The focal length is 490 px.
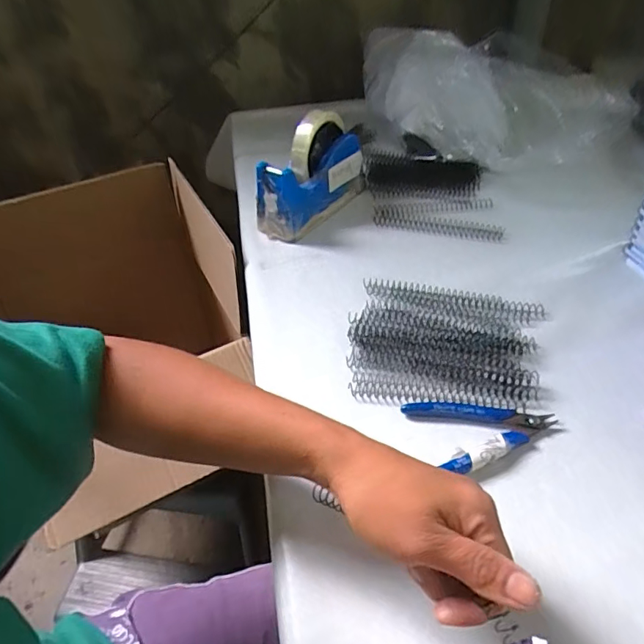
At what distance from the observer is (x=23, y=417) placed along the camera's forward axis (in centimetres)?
25.1

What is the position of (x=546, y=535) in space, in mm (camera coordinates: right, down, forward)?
(155, 147, 335)

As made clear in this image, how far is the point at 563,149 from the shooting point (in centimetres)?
60.6

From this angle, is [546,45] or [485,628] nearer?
[485,628]

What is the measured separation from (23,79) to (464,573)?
107.3 centimetres

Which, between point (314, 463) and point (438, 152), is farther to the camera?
point (438, 152)

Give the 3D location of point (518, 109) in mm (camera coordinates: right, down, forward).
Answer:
(278, -299, 685)

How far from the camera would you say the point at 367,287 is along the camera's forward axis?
517 millimetres

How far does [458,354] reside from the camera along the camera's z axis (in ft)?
1.479

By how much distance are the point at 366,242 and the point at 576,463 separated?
33.2 centimetres

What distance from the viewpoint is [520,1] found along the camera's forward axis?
2.983 ft

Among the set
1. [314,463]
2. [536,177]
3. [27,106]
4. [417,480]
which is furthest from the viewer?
[27,106]

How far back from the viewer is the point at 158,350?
339 mm

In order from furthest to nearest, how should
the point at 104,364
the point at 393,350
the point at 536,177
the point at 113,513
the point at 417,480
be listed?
the point at 536,177 > the point at 113,513 > the point at 393,350 > the point at 104,364 > the point at 417,480

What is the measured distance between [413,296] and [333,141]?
0.235 meters

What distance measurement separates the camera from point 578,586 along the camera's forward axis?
1.026 feet

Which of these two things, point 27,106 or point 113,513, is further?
point 27,106

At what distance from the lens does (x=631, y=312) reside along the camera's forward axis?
19.05 inches

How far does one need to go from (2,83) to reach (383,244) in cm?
82.0

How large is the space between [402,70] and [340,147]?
0.179 metres

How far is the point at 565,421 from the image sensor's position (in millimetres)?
399

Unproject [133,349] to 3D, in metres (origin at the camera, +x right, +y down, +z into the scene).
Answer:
(-0.131, 0.019, 0.338)

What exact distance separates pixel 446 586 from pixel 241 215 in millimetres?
546
